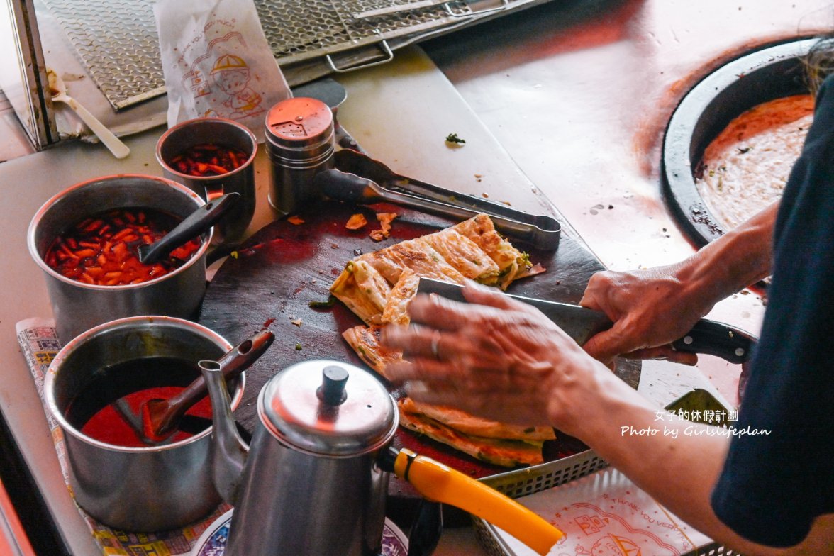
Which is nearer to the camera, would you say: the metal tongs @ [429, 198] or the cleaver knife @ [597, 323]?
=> cleaver knife
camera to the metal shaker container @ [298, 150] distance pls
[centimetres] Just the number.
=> 113.2
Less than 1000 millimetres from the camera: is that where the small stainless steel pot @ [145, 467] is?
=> Yes
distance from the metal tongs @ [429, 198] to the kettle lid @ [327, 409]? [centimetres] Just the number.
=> 48.8
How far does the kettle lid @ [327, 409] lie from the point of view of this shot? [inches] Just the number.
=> 29.7
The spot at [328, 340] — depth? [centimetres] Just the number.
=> 105.6
